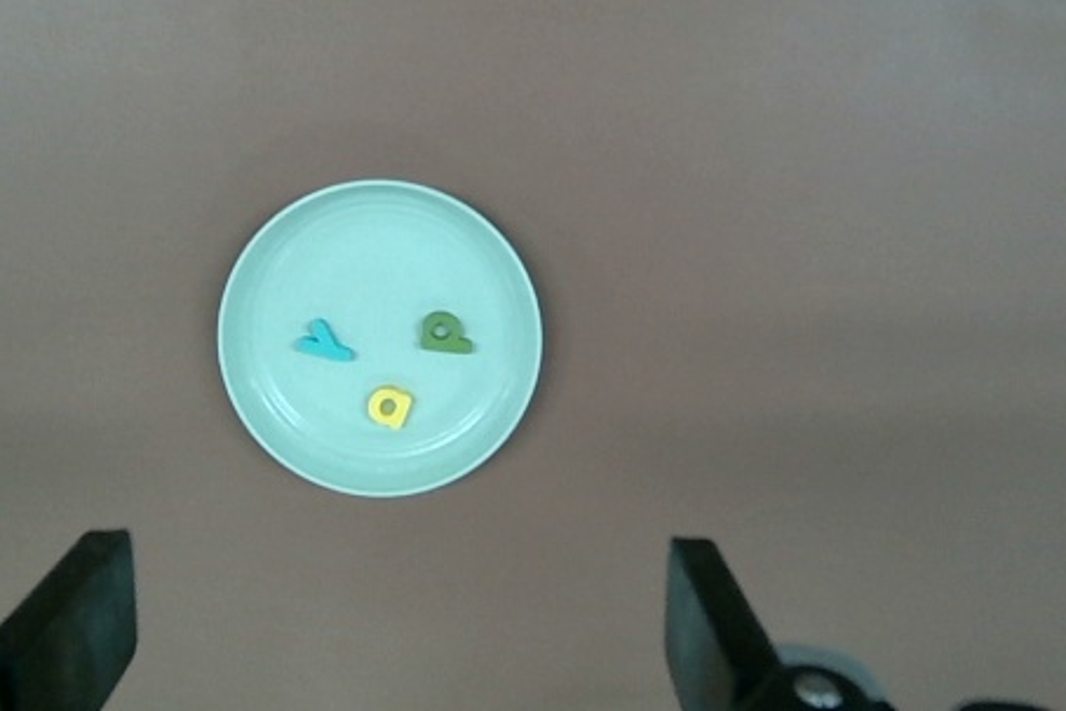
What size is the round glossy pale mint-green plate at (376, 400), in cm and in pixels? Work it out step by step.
Real span ≈ 19.8 cm
Opposite edges: (219, 339), (541, 339)
Apparent span = 541 - 219 = 322 px
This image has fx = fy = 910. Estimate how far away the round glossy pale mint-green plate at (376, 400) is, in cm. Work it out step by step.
Distance = focal length · real span / apparent span = 910 · 19.8 / 322 = 56.0 cm
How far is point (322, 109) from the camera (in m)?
0.564
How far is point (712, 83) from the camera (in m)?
0.562
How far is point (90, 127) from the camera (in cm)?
56.5
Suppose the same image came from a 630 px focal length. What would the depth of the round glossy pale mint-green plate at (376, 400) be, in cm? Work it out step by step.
Distance = focal length · real span / apparent span = 630 · 19.8 / 322 = 38.7 cm
